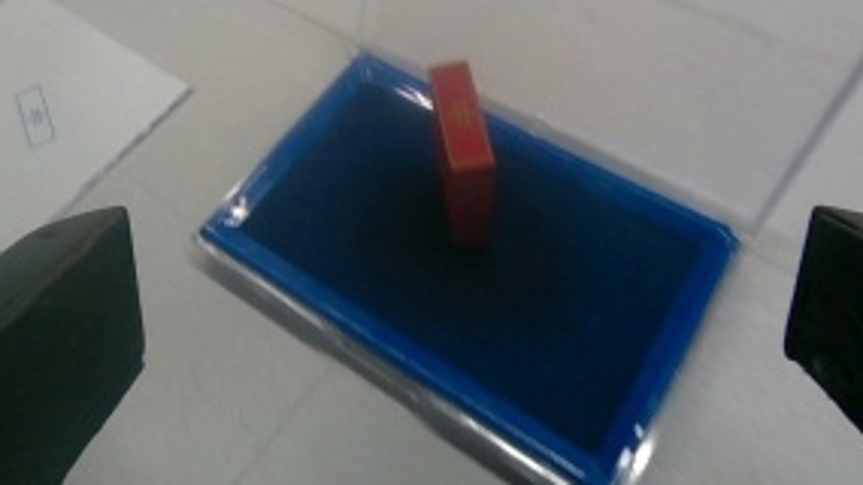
Width-wise, the red stamp seen at <461, 150> comes in at 1.2 cm.
The maximum extent of the red stamp seen at <461, 150> is roughly 5.2 cm.
